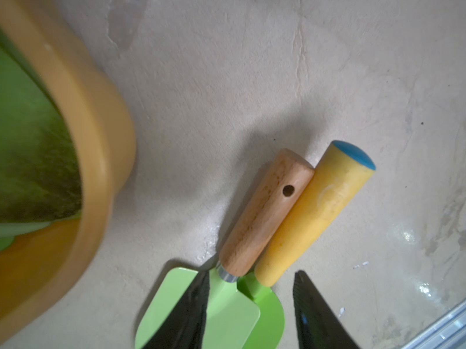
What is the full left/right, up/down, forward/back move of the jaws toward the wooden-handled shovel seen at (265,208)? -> About 0.4 centimeters right, 2.3 centimeters up and 2.4 centimeters forward.
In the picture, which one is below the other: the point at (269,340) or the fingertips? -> The point at (269,340) appears below the fingertips in the picture.
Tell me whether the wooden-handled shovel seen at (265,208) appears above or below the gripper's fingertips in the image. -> The wooden-handled shovel seen at (265,208) appears above the gripper's fingertips in the image.
